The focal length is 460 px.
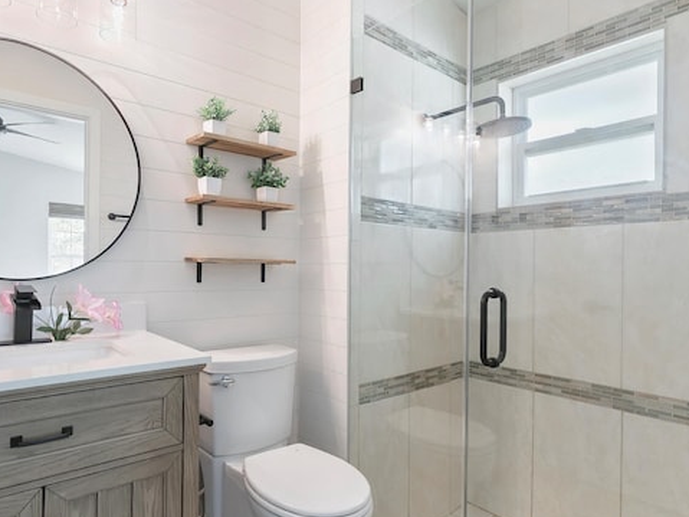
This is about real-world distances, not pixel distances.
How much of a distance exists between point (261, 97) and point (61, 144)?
2.93 feet

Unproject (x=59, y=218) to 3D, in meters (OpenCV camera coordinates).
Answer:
(-0.98, -0.14, 1.52)

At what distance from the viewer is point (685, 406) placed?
185cm

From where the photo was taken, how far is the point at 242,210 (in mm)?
2022

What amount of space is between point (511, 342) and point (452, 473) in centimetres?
63

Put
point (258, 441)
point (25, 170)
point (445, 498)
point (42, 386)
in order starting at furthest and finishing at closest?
point (445, 498) → point (258, 441) → point (25, 170) → point (42, 386)

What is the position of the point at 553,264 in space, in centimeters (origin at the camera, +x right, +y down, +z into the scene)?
(89, 2, 208)

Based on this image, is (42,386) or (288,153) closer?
(42,386)

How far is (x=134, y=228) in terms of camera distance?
5.58ft

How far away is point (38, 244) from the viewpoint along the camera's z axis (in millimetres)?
1473

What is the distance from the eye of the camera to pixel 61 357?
1366 millimetres

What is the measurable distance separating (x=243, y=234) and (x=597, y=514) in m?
1.88

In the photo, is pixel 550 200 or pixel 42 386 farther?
pixel 550 200

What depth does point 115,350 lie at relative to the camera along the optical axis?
1399 millimetres

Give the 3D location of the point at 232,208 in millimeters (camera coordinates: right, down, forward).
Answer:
(-494, -221, 1982)

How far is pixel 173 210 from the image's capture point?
5.94ft

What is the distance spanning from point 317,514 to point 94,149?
1416 mm

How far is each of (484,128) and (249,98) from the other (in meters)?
1.03

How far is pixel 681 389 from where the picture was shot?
185 centimetres

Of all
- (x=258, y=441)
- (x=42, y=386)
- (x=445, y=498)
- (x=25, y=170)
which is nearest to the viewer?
(x=42, y=386)

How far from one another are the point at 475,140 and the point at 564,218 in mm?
496

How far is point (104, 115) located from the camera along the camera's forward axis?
5.30ft
